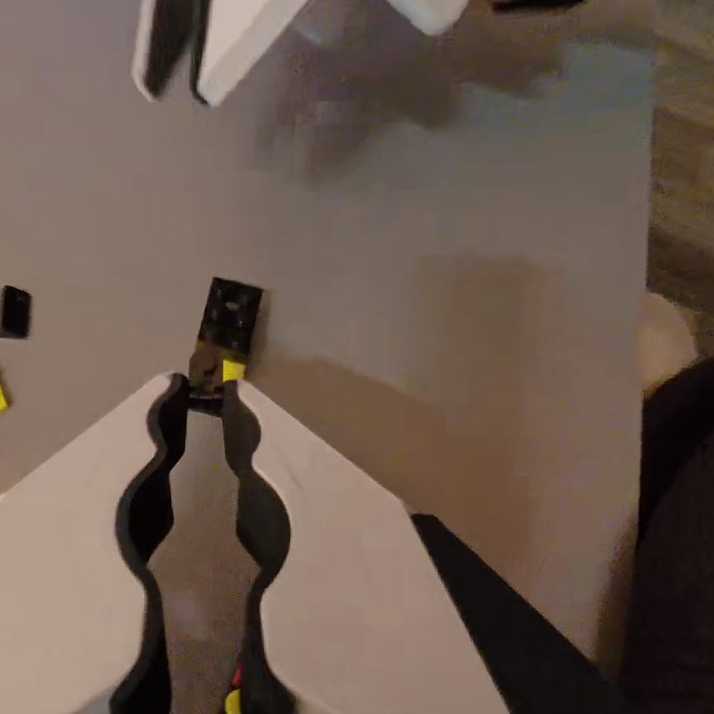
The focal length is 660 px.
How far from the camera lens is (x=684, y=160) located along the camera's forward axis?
161.7cm

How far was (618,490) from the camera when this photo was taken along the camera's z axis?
228mm

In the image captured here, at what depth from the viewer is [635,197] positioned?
303mm

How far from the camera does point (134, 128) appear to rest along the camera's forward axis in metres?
0.238

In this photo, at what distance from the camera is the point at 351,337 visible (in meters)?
0.224

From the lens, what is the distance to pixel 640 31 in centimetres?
36.1

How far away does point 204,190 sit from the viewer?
0.235 metres

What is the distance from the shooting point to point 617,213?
29.5 centimetres

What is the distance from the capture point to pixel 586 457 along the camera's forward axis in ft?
0.757
